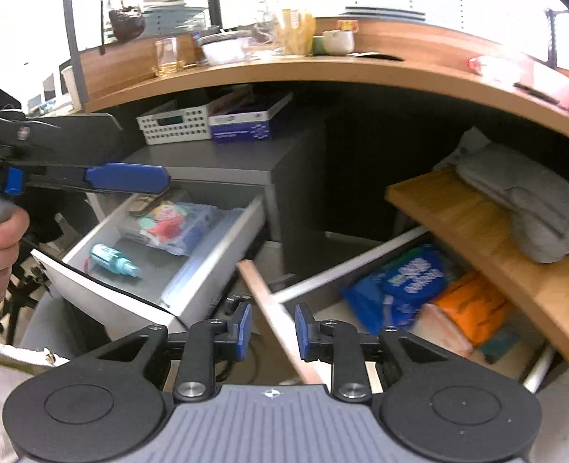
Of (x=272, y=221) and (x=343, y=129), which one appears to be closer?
(x=272, y=221)

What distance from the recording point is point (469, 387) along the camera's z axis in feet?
0.151

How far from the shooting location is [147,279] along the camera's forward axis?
44.9 centimetres

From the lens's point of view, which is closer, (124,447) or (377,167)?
(124,447)

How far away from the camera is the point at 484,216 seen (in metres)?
0.337

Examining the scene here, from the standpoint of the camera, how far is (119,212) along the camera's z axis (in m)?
0.538

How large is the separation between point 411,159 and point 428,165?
65mm

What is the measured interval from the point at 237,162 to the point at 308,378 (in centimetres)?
36.0

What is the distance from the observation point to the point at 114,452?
2.8 centimetres

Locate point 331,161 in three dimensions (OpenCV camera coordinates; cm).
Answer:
(17.4, -25.9, 99.5)

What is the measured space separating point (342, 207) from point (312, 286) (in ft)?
2.520

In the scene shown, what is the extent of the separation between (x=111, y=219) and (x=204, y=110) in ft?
1.028

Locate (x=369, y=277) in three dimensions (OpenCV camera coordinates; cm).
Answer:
(13.2, 7.0, 41.1)

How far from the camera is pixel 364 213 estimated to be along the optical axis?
1072mm

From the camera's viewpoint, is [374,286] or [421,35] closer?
[374,286]

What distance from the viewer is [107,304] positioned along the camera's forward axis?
0.291m

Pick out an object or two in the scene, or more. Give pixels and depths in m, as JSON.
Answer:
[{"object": "wooden drawer", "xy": [270, 309], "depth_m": 0.283}]

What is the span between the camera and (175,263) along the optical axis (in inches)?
18.68
